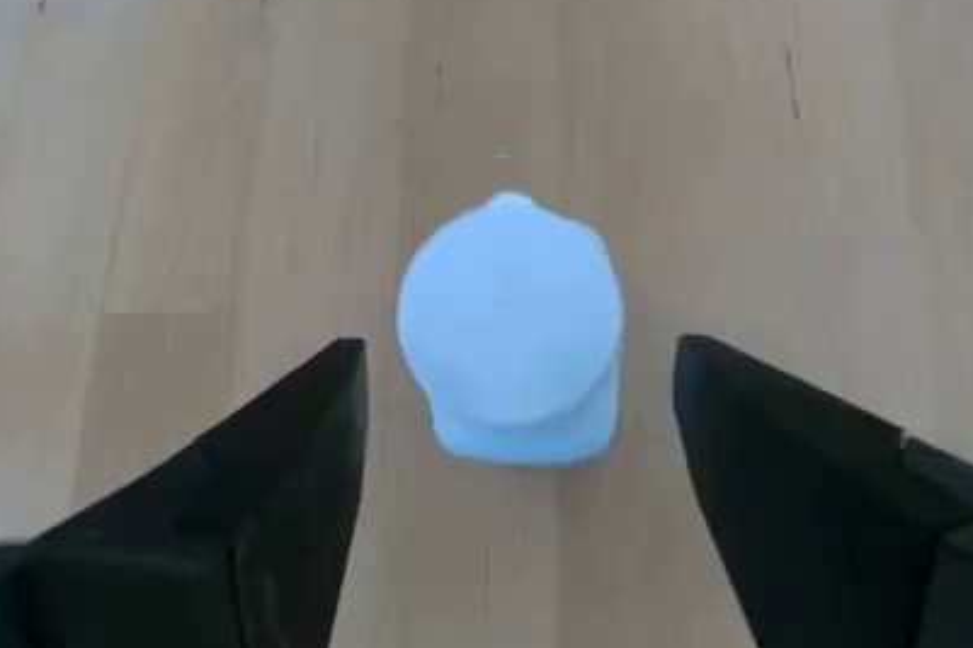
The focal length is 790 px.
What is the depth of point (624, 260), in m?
0.217
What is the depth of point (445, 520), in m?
0.207
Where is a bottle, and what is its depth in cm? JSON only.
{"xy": [510, 321], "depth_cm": 13.3}
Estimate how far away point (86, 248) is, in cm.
25.1
